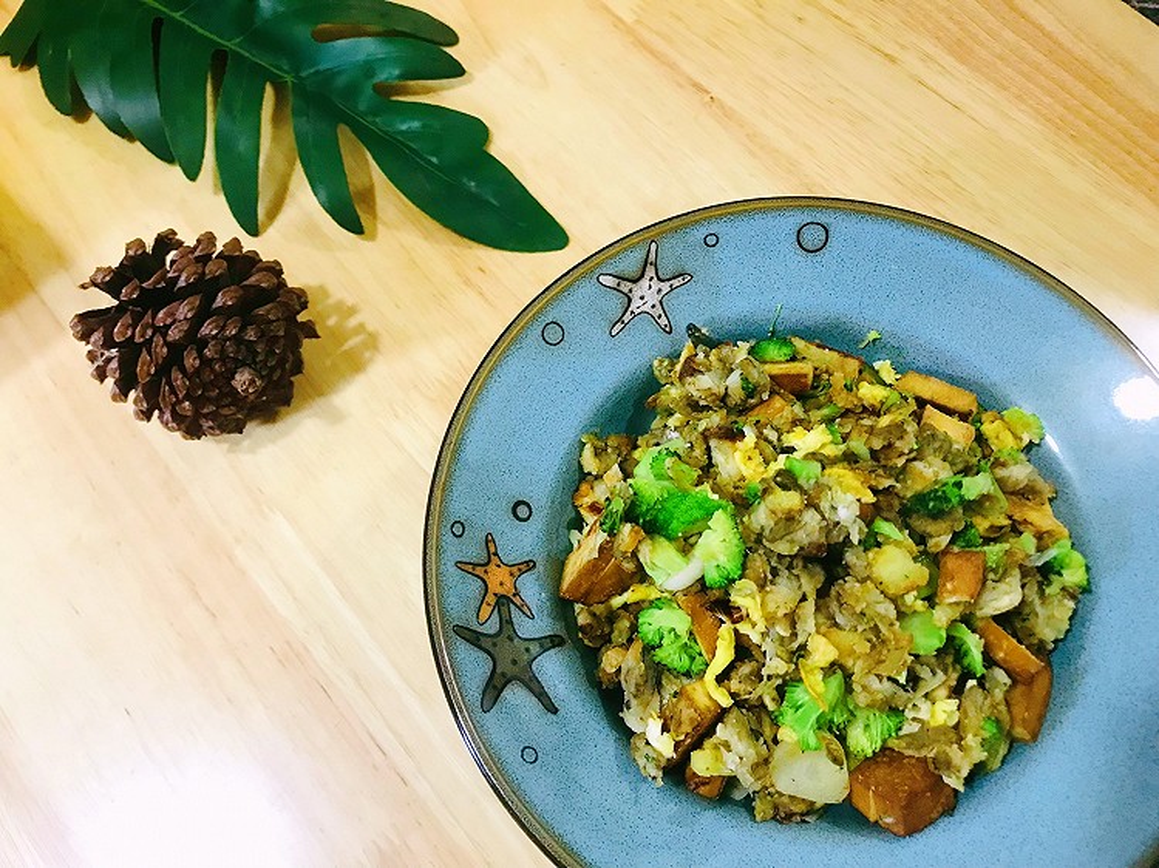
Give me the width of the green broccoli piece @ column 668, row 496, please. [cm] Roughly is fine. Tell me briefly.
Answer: Approximately 3 centimetres.
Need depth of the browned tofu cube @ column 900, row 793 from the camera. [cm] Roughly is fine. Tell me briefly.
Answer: I'd say 38 centimetres.
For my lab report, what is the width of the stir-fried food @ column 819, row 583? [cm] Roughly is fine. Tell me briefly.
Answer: Somewhere near 15 centimetres.
